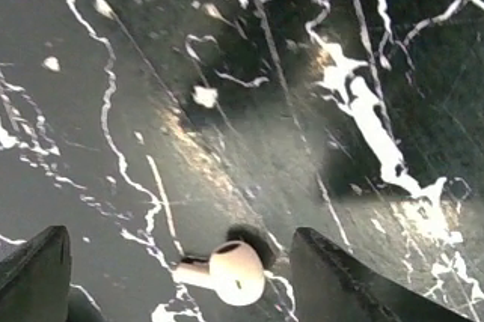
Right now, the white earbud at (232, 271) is 3 centimetres from the gripper tips.
